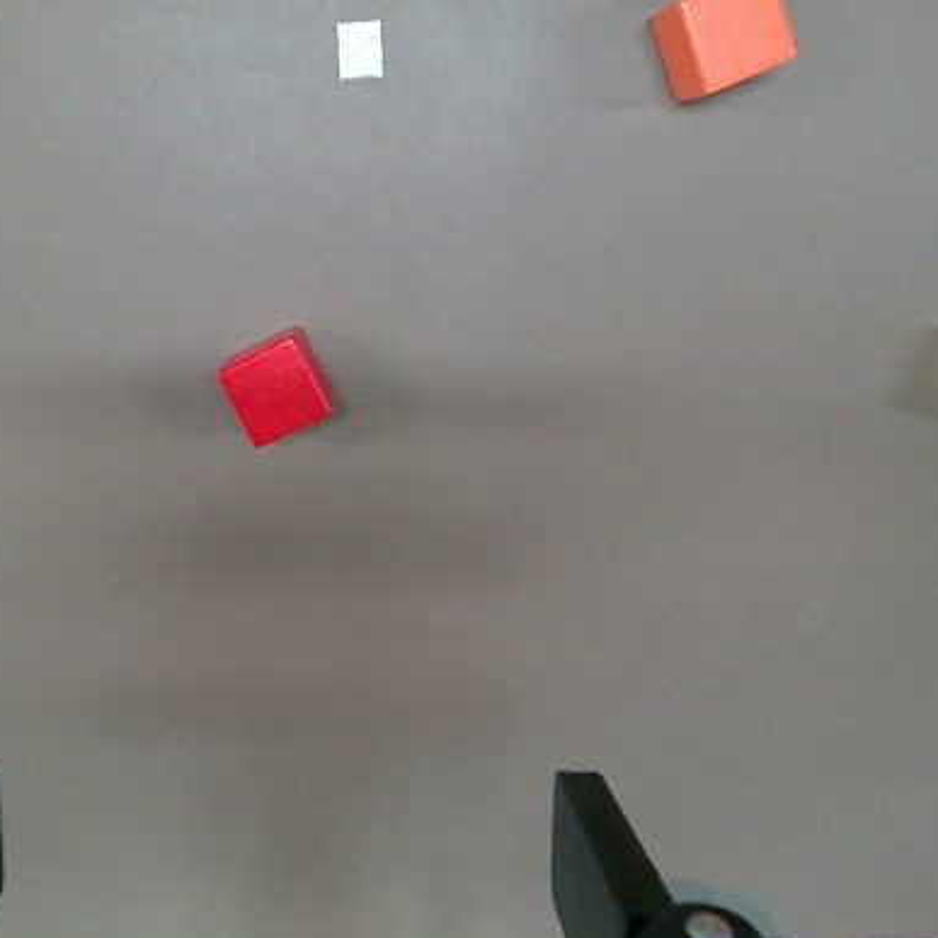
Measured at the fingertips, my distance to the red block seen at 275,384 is 14.7in.
